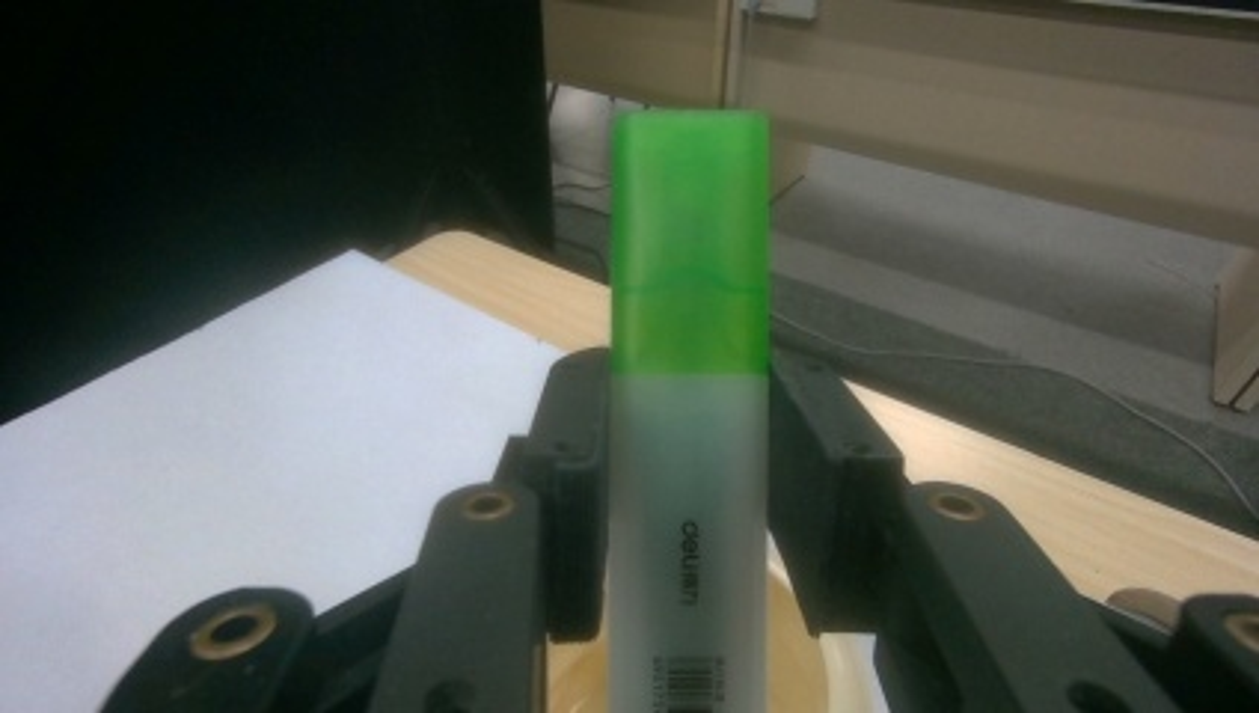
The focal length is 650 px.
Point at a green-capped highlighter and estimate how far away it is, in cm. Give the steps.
Location: (687, 444)
Edges: (613, 410), (764, 412)
Size in pixels = √((764 - 613)² + (412 - 410)²) = 151 px
Real size ≈ 1.9 cm
Depth = focal length · real size / size in pixels = 650 · 1.9 / 151 = 8.2 cm
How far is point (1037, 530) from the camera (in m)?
0.33
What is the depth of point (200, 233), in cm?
90.4
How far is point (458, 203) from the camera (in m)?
1.33
